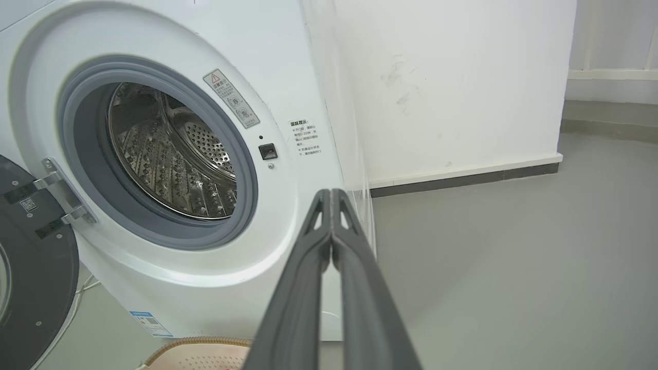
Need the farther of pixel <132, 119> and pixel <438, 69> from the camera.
pixel <438, 69>
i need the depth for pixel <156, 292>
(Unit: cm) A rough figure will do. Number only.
55
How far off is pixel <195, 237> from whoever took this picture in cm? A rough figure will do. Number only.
48
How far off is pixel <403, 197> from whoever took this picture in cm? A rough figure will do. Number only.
101
